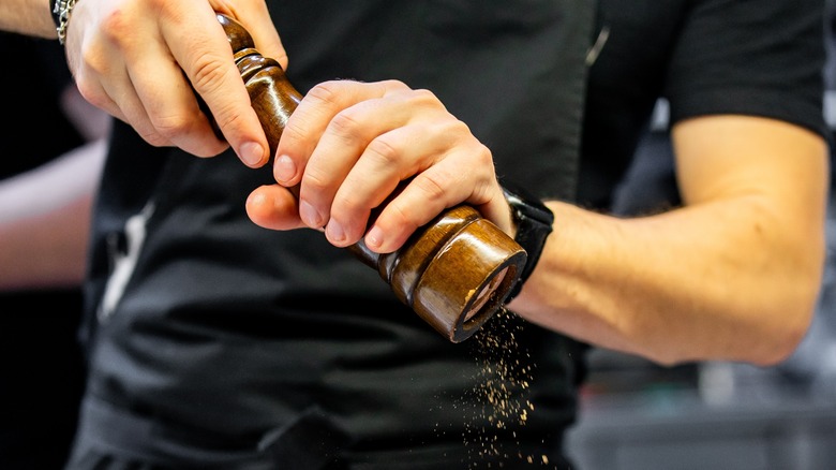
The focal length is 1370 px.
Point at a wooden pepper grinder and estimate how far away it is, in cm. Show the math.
Position in the image: (436, 252)
Edges: (218, 17), (494, 310)
Apparent size = sqrt((494 - 218)^2 + (310 - 17)^2) = 403 px
Actual size: about 20.0 cm
Distance from the camera = focal length * actual size / apparent size = 1370 * 20.0 / 403 = 68.0 cm
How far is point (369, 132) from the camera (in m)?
0.690
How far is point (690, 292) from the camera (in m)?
0.982
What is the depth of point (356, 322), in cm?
92.1
